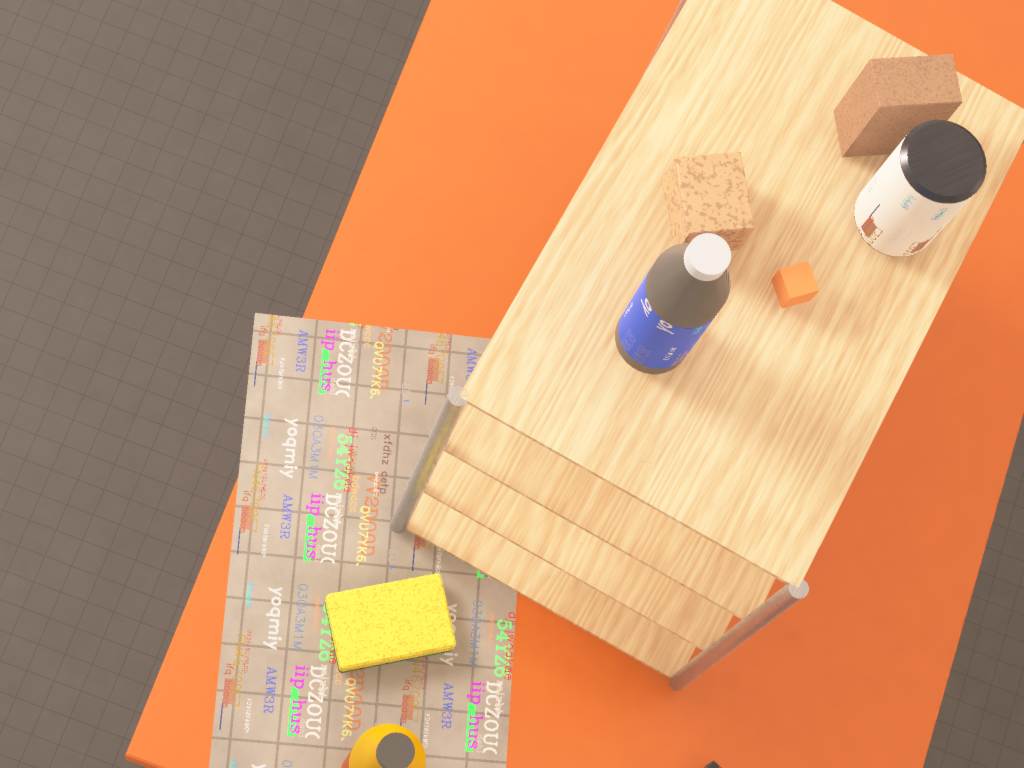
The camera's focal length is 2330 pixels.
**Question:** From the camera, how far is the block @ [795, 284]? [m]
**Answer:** 1.8 m

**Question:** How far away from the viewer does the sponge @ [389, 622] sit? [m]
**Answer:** 2.0 m

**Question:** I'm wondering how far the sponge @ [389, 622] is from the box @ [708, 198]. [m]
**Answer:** 0.5 m

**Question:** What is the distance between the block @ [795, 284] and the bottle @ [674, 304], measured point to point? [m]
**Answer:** 0.2 m

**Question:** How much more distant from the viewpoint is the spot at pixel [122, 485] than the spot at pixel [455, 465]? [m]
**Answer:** 0.9 m

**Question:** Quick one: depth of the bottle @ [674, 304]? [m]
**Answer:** 1.6 m

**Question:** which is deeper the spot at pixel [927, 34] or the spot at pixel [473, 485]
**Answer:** The spot at pixel [927, 34]

